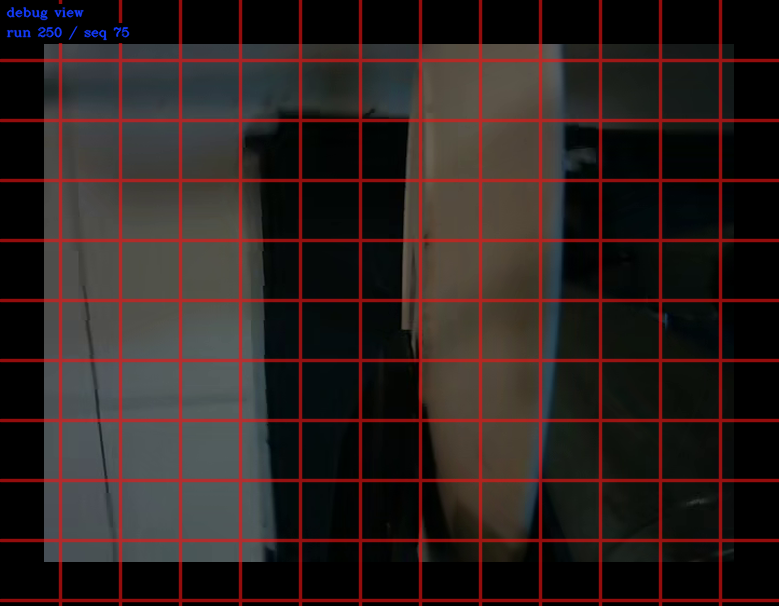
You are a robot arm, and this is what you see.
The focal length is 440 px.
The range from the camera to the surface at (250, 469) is 22.6 inches.
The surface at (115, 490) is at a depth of 22.3 inches.
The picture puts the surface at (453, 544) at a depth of 2.6 inches.
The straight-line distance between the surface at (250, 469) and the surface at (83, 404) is 9.0 inches.
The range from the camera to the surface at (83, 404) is 22.0 inches.
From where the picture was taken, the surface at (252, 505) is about 22.7 inches away.
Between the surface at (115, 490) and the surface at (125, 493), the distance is 0.5 inches.
